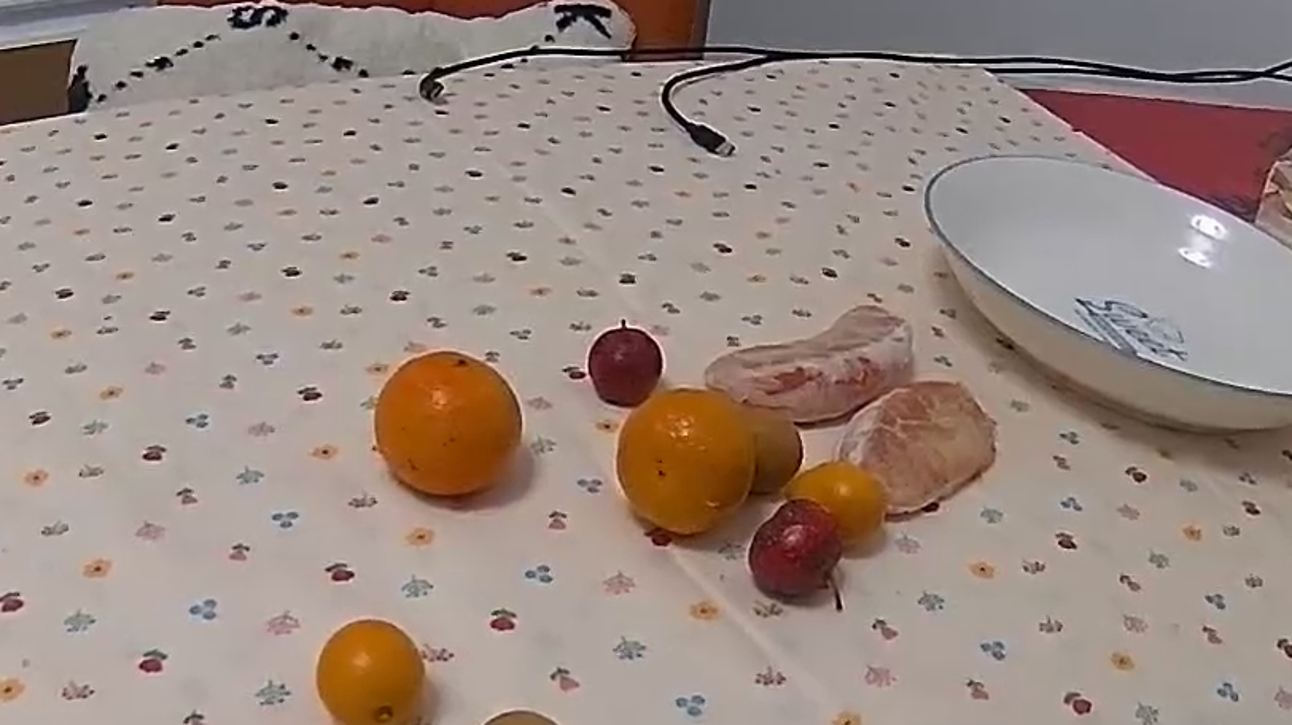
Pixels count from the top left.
Q1. For someone facing the lens head-on, which arm, left or right, could reach the small orange near 446,422 without crossing their body?
A1. right

Q2. Would pushing the small orange near 446,422 to the right, as seen from the camera, move it toward the dark red fruit near 799,536?
A2. yes

